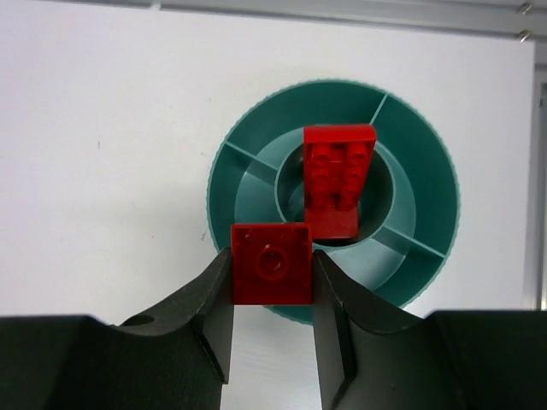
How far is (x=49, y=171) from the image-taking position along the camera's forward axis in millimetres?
312

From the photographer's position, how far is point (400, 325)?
0.068 meters

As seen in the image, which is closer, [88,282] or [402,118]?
[402,118]

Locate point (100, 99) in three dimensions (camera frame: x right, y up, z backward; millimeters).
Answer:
(-172, 105, -319)

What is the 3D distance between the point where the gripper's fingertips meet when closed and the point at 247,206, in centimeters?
11.4

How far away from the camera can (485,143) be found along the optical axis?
28.9cm

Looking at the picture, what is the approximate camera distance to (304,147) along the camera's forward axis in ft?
0.504

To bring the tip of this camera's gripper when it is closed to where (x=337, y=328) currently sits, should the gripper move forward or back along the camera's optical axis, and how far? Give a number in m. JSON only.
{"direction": "back", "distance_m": 0.068}

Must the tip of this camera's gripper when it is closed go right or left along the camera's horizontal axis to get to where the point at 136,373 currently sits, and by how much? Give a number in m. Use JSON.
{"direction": "left", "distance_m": 0.018}

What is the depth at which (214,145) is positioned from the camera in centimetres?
30.5

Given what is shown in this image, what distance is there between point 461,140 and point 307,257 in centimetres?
22.8

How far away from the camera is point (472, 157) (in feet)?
0.943

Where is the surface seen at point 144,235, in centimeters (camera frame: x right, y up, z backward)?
(-12.0, -2.3, -29.7)

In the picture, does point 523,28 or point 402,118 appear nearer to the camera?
point 402,118

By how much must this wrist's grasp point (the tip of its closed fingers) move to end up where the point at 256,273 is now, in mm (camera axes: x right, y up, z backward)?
(-6, -4, 14)

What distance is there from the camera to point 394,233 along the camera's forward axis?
194 mm

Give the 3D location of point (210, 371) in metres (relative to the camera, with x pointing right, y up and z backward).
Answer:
(-0.018, -0.042, -0.086)

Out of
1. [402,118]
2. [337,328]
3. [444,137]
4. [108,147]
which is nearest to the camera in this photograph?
[337,328]

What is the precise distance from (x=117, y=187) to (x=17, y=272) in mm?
117

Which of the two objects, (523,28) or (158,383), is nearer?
(158,383)

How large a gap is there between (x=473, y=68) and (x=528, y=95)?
0.052 metres

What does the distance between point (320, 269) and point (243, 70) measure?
0.252 metres

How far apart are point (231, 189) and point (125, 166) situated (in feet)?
0.417

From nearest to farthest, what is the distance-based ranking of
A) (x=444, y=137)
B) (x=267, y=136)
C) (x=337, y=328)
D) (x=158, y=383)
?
1. (x=158, y=383)
2. (x=337, y=328)
3. (x=267, y=136)
4. (x=444, y=137)

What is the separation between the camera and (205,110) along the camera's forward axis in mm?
310

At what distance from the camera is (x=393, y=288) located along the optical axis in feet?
0.696

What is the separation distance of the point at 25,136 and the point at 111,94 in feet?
0.304
